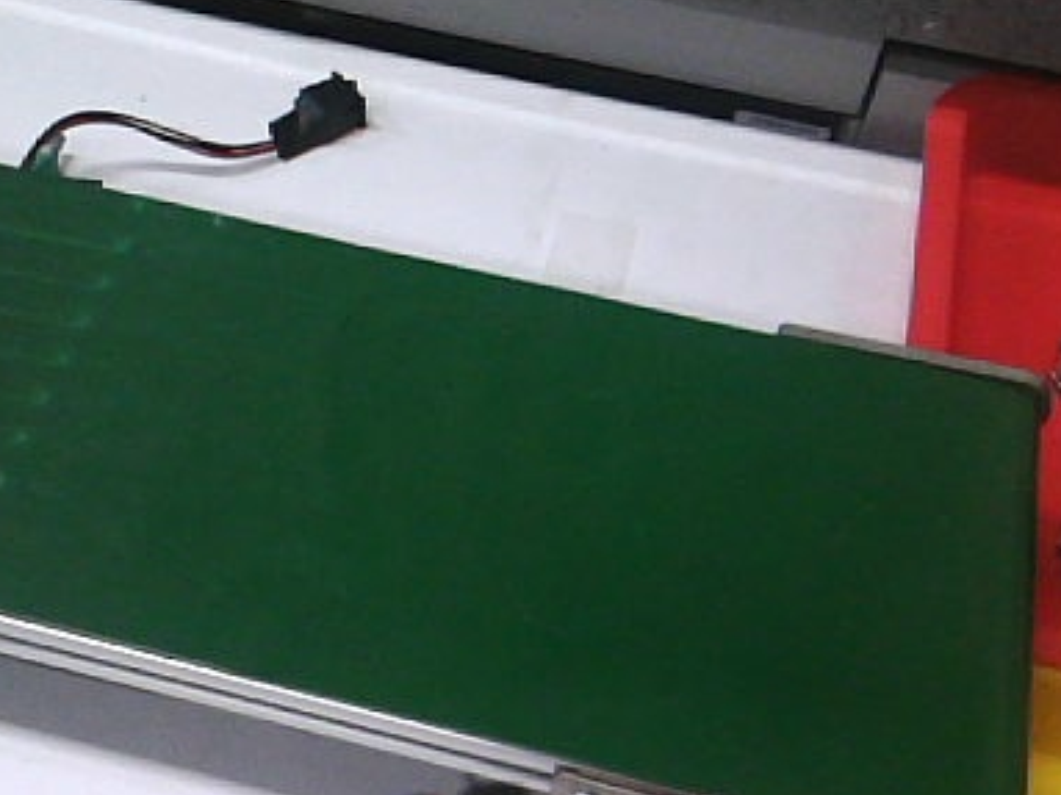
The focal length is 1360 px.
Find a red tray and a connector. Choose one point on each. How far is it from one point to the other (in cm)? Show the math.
Red tray: at (1051, 178), depth ≈ 53.1 cm
Connector: at (325, 114), depth ≈ 53.9 cm
Difference across the image ≈ 28.2 cm
Depth difference = 53.9 - 53.1 = 0.8 cm
Distance = √(difference across the image² + depth difference²) = √(28.2² + 0.8²) = 28.2 cm
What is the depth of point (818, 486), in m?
0.371
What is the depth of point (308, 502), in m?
0.363
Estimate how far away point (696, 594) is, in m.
0.352
